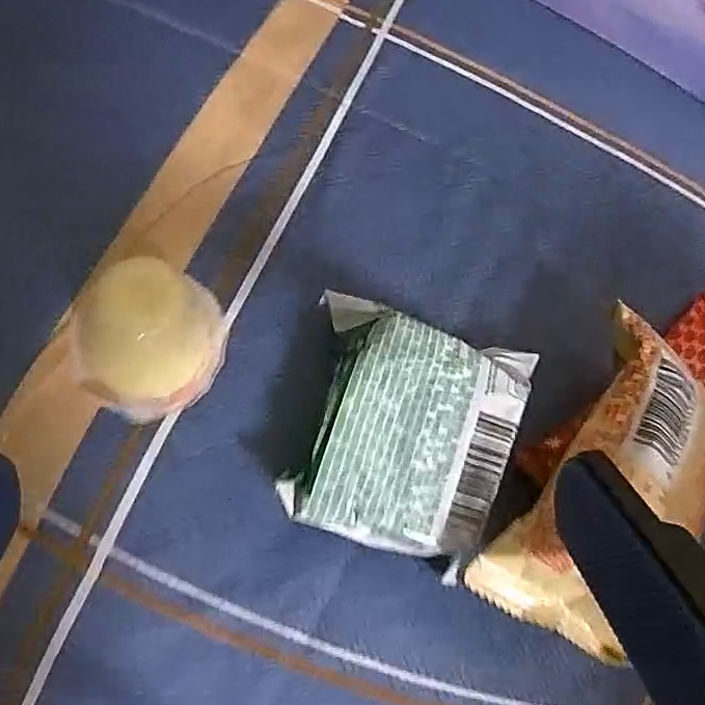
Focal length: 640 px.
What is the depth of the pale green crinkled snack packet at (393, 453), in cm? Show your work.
Physical size ~ 6.2 cm
Opposite edges: (366, 544), (432, 328)
Apparent size = sqrt((432 - 366)**2 + (544 - 328)**2) = 226 px
Distance = focal length * physical size / apparent size = 640 * 6.2 / 226 = 17.6 cm
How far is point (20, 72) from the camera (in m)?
0.226
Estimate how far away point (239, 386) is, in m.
0.189
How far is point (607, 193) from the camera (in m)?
0.242
